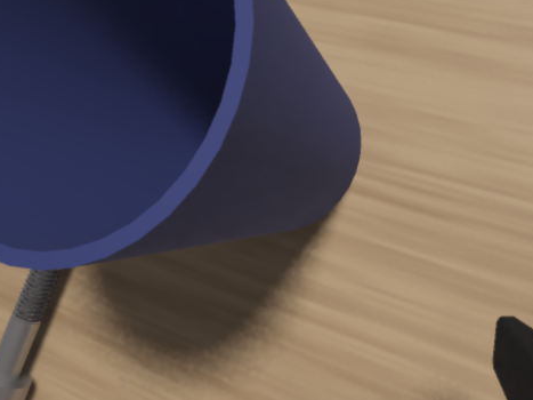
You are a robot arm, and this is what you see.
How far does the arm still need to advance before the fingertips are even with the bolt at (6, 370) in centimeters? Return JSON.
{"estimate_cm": 9.5}
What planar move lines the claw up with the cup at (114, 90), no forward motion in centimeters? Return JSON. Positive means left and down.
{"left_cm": 3.4, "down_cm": -2.3}
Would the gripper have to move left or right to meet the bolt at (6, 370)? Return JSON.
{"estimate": "left"}
